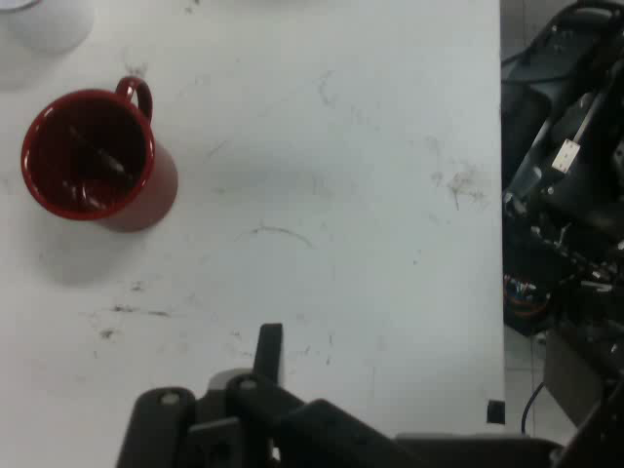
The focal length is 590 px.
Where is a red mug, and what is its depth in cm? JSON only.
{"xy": [93, 157], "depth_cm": 52.6}
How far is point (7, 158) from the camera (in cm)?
54.3
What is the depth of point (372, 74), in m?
0.54
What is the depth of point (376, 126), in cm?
52.8
